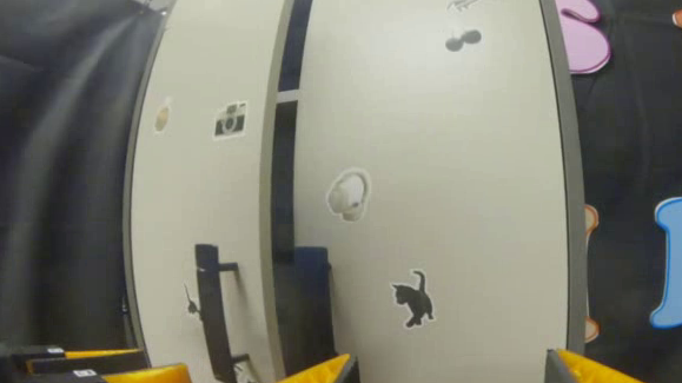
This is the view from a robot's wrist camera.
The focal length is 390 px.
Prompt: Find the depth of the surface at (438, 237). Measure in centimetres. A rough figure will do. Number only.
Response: 32

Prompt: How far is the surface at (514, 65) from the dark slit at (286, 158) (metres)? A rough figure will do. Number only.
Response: 0.25

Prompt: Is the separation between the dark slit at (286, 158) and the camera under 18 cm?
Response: no

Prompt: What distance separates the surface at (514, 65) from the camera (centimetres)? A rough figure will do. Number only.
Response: 31

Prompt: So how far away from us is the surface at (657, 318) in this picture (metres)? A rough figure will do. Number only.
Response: 0.52

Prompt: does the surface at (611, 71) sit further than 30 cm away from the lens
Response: yes

